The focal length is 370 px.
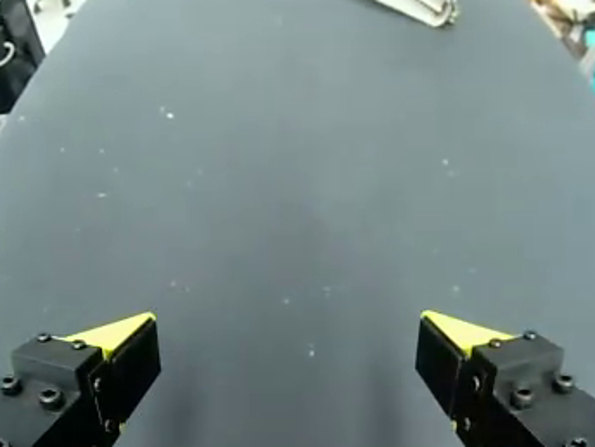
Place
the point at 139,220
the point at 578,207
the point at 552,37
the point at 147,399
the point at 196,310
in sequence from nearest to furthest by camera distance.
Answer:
the point at 147,399 < the point at 196,310 < the point at 139,220 < the point at 578,207 < the point at 552,37

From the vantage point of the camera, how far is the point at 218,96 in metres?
0.271

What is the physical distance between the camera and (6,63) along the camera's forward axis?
82.3cm

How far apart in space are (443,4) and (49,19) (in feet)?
7.297

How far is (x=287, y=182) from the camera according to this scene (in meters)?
0.239

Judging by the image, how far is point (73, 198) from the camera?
215 mm

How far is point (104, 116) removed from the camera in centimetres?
25.1

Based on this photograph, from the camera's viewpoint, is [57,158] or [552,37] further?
[552,37]

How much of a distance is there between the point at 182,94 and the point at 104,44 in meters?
0.127

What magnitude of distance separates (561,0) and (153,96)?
9.593 feet

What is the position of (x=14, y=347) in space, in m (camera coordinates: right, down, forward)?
(-0.168, 0.080, 0.163)

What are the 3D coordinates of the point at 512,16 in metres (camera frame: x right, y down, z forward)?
(0.343, -0.311, 0.434)

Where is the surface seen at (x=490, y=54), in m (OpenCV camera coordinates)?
(0.231, -0.193, 0.357)

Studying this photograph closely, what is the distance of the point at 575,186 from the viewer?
0.272 metres

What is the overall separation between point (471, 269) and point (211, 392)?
0.175 metres

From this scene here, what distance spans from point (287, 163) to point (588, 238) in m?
0.267

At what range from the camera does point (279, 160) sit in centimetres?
24.7

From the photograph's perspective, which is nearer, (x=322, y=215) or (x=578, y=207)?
(x=322, y=215)

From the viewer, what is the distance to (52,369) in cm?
6.4

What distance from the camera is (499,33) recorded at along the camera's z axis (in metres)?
0.390

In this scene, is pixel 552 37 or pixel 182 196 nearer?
pixel 182 196

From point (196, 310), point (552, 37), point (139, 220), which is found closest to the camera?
point (196, 310)

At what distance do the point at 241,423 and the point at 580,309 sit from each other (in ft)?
0.818
